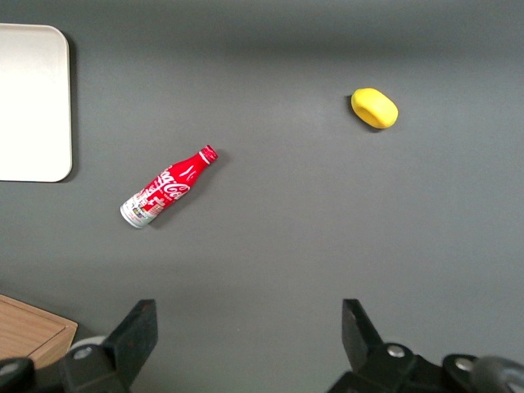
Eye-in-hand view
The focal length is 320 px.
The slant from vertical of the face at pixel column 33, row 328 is 2 degrees.
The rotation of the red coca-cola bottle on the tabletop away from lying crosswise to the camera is 37 degrees.
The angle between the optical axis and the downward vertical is 4 degrees.
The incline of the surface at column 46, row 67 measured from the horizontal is 3 degrees.
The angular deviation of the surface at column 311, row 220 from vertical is 90 degrees.
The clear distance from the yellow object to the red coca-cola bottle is 0.243 metres.
